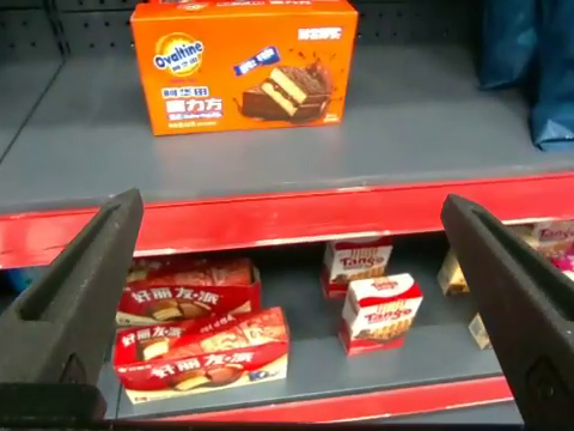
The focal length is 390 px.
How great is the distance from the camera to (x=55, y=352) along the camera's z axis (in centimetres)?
6.8

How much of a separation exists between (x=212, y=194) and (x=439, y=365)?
52.9 cm

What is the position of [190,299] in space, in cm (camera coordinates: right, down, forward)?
(-15.3, 13.5, 61.8)

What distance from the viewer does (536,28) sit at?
1.322 ft

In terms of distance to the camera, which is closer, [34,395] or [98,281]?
[34,395]

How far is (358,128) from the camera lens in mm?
376

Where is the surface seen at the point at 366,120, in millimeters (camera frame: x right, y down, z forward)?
(78, -93, 389)

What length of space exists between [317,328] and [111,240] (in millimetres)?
620

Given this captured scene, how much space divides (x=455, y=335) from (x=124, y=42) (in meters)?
0.685

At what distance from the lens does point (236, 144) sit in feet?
1.150

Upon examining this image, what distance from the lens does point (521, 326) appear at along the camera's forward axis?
89mm

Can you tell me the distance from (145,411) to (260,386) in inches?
6.85

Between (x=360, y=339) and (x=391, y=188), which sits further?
(x=360, y=339)

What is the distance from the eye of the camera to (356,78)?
1.543 ft

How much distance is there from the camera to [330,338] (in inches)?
26.25

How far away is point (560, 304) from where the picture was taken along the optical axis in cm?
8.7

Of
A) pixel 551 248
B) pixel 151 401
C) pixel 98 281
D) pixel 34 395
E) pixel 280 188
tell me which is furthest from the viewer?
pixel 551 248
